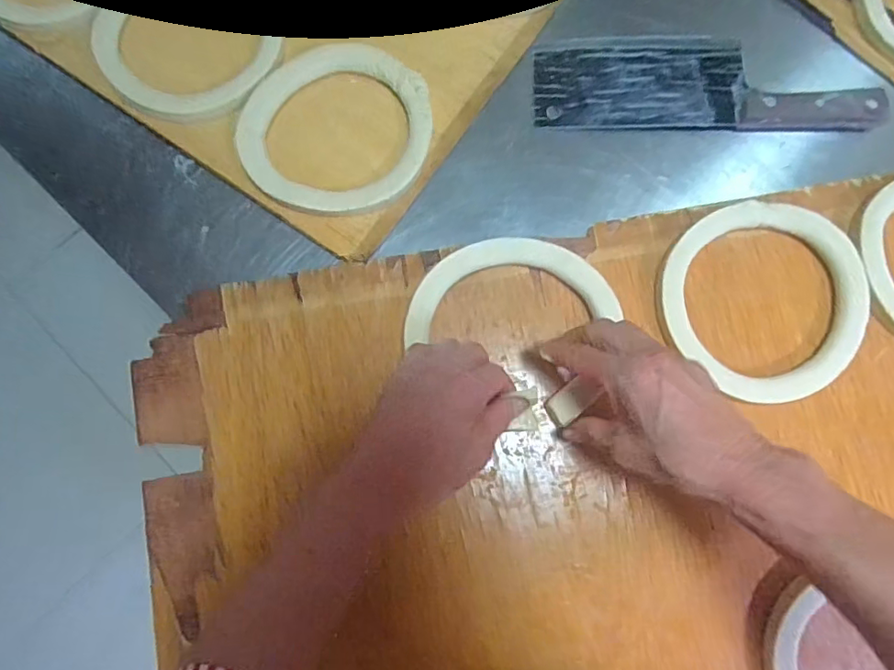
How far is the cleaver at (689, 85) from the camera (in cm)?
46.0
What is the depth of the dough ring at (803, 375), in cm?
42.0
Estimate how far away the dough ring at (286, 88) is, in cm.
44.8
